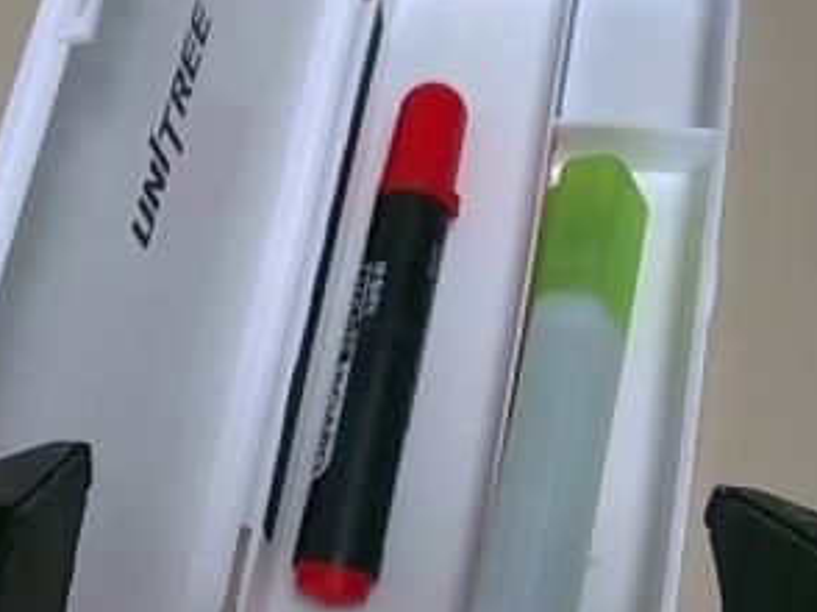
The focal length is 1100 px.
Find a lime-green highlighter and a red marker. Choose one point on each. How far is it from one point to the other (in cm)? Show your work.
Lime-green highlighter: pixel (571, 415), depth ≈ 22.2 cm
Red marker: pixel (376, 343), depth ≈ 23.6 cm
Difference across the image ≈ 4.2 cm
Depth difference = 23.6 - 22.2 = 1.4 cm
Distance = √(difference across the image² + depth difference²) = √(4.2² + 1.4²) = 4.4 cm
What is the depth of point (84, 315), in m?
0.192
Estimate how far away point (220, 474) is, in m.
0.228
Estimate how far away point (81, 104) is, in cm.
19.0
